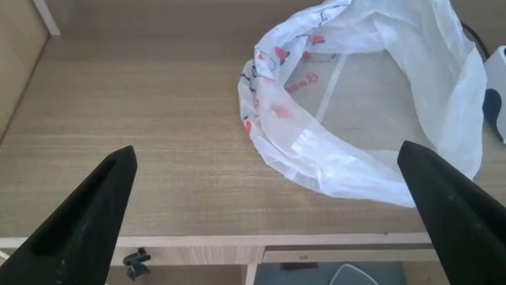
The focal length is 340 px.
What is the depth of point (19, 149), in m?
0.383
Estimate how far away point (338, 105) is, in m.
0.436
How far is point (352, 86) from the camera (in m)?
0.453
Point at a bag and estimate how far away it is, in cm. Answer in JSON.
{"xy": [369, 92], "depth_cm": 45.0}
